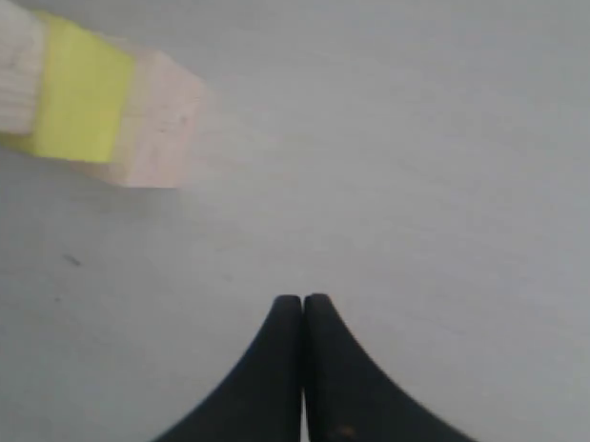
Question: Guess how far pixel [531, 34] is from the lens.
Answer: about 0.302 m

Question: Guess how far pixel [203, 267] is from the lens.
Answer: about 0.335 m

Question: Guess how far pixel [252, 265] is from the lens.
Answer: about 0.330 m

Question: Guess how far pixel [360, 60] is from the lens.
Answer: about 0.315 m

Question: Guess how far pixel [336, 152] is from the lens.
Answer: about 0.319 m

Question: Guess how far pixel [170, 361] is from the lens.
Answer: about 0.343 m

